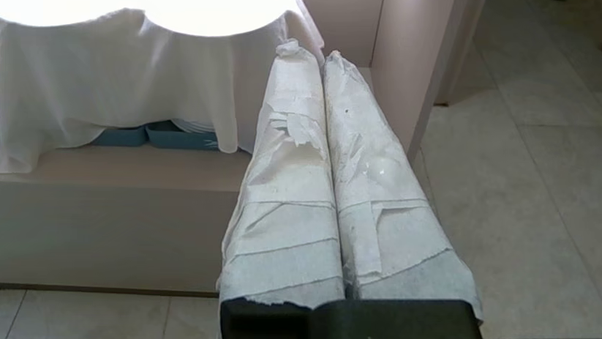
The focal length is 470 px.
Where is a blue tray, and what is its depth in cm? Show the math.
Position in the image: (116, 135)
Edge pixels: (95, 139), (147, 135)
Size in the image = sqrt((147 - 95)^2 + (139 - 135)^2) = 52 px
Actual size ≈ 9.5 cm
Depth = focal length * actual size / size in the image = 470 * 9.5 / 52 = 85.9 cm
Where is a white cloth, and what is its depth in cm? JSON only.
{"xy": [119, 50], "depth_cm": 75.5}
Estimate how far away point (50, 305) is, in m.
1.070
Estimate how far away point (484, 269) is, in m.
1.147
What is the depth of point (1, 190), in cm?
83.2
